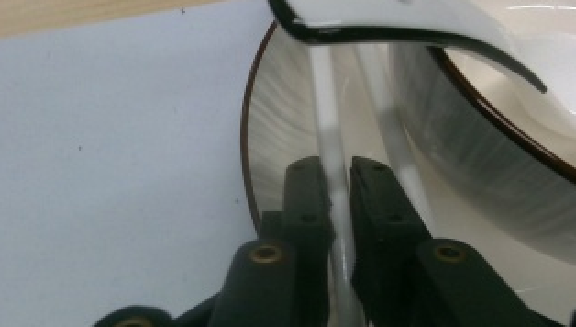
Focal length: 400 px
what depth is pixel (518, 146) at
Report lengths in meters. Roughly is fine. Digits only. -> 0.07
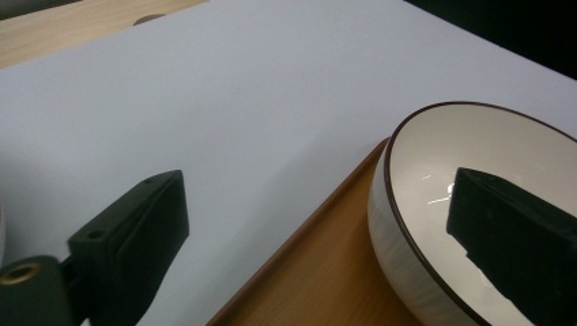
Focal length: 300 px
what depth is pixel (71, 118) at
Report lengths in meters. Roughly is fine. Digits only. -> 0.19
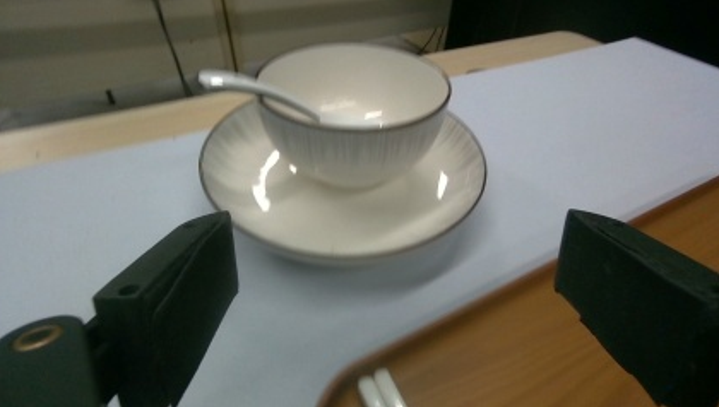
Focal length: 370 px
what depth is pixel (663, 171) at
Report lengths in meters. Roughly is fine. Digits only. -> 0.29
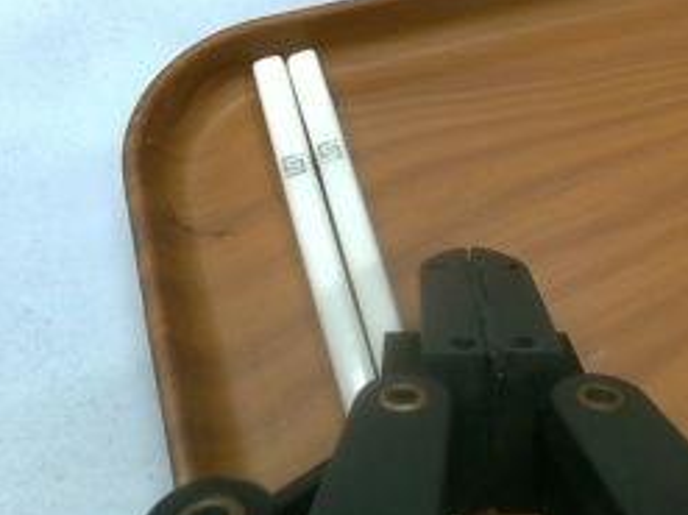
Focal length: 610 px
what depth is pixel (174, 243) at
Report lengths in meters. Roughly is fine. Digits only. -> 0.12
